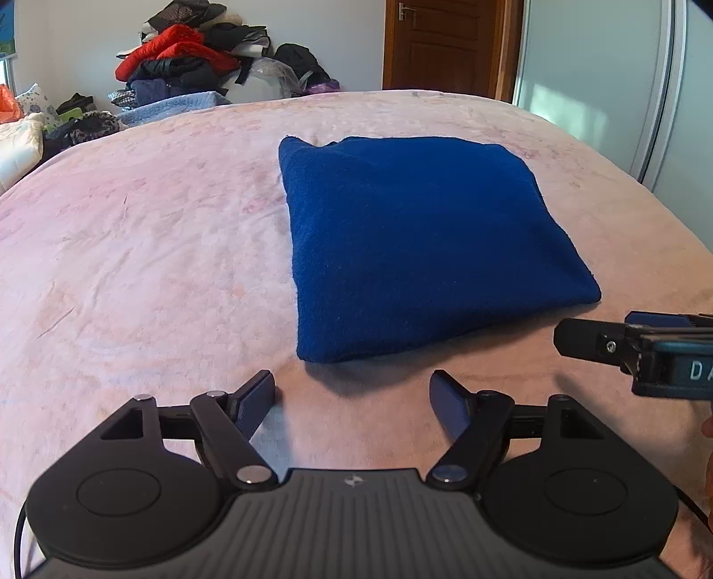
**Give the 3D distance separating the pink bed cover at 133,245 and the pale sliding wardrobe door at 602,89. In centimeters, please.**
Approximately 120.9 cm

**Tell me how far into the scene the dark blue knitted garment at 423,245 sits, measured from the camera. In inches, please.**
Approximately 7.6 in

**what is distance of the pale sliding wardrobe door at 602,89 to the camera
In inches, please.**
Approximately 25.9 in

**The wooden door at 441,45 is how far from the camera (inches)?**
Approximately 73.2 in

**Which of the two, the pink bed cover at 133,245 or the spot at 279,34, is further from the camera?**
The spot at 279,34

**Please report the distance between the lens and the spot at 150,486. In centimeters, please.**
Approximately 5.0 cm

